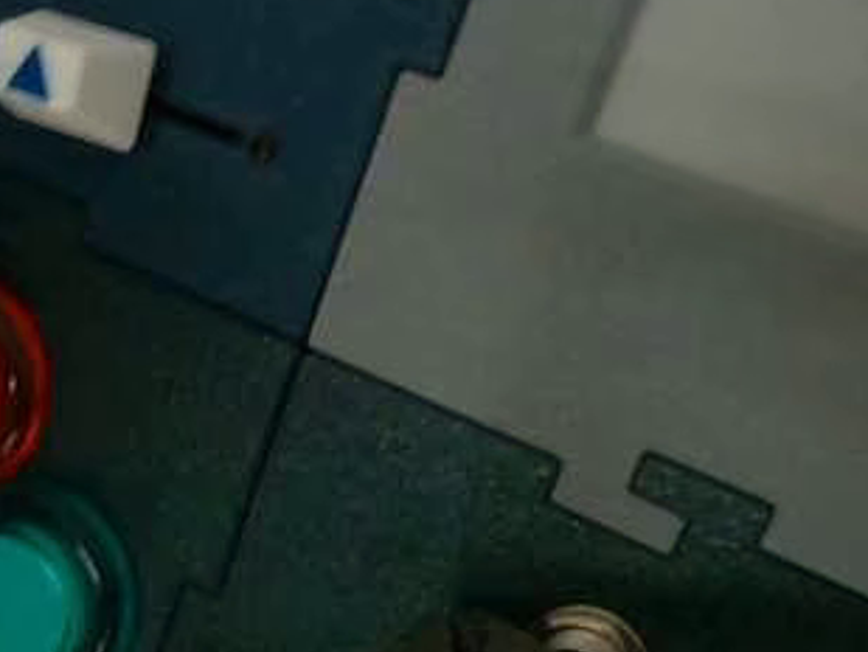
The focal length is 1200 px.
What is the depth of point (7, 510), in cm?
17.3
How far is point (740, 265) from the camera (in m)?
0.137
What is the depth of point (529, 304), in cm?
14.6
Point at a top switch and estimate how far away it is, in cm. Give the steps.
Position in the image: (63, 68)
Endpoints: (53, 128), (84, 23)
Size in pixels = sqrt((84 - 53)**2 + (128 - 23)**2) = 109 px
Actual size ~ 1.4 cm
Depth = focal length * actual size / size in pixels = 1200 * 1.4 / 109 = 15.4 cm
